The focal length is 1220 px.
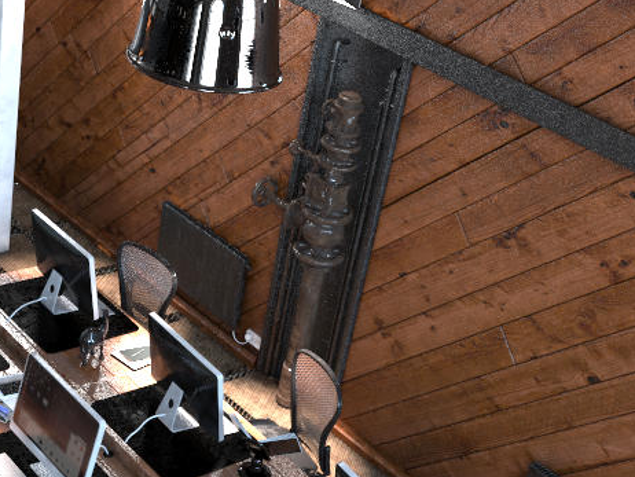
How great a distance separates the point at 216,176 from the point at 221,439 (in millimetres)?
2719

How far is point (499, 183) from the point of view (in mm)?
7083

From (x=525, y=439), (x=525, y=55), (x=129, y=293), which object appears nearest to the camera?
(x=525, y=55)

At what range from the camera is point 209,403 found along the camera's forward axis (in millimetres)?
6705

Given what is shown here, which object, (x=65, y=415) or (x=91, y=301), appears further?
(x=91, y=301)

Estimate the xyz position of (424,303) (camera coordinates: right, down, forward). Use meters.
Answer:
(0.67, 0.41, 7.71)

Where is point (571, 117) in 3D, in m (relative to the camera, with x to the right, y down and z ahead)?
(1.36, -0.65, 6.58)

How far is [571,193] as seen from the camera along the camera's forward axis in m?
6.73

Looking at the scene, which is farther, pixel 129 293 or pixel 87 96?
pixel 87 96

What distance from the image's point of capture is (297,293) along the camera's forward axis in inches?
346

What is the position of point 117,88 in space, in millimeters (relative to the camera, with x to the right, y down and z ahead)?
(-1593, -1191, 9729)

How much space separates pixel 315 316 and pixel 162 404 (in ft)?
5.59

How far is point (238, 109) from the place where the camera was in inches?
342

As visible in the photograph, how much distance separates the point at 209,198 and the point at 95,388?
7.59 feet

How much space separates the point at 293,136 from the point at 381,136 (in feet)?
2.64

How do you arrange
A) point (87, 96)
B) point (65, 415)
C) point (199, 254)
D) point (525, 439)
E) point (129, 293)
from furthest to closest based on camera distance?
point (87, 96) > point (199, 254) > point (129, 293) > point (525, 439) > point (65, 415)

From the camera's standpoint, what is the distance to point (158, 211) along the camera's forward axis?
964 cm

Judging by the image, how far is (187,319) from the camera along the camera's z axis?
9.51m

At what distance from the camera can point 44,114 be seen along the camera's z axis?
1061cm

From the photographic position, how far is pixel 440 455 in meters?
7.85

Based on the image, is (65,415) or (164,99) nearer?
(65,415)

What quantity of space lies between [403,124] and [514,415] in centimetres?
190

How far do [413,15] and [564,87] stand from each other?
3.77 feet
